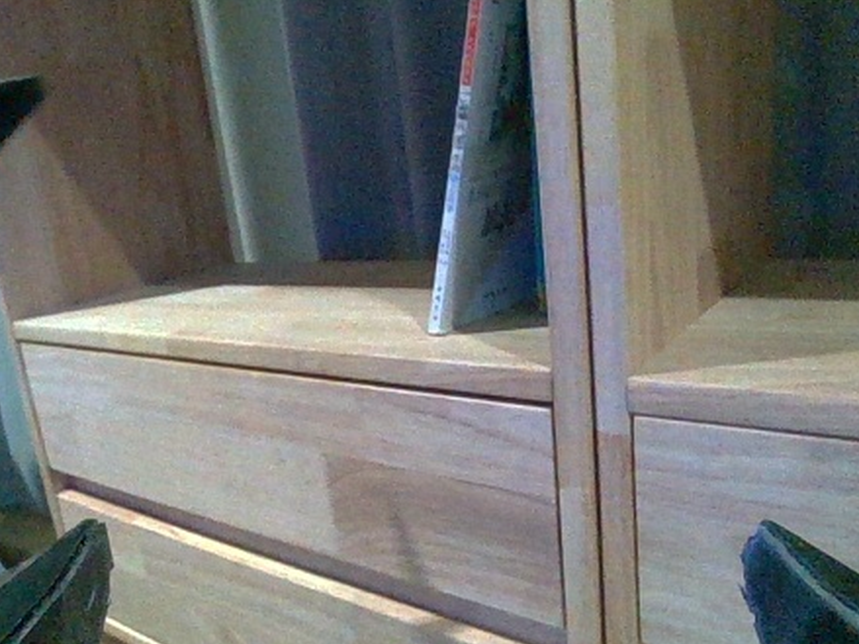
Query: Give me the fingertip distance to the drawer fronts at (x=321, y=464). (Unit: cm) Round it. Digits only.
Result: 44
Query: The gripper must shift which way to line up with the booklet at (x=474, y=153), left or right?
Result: right
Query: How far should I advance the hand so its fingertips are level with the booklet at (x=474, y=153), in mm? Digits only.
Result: 371
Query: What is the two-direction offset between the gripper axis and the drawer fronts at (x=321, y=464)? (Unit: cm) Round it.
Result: 3 left, 25 down
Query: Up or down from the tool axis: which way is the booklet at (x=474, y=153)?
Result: down
